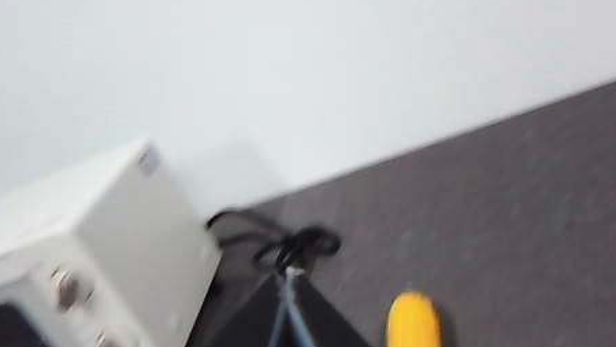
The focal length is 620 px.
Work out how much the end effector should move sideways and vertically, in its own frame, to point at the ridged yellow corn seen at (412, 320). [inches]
right by 3.7; down by 8.3
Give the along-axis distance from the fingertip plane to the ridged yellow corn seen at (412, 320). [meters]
0.289
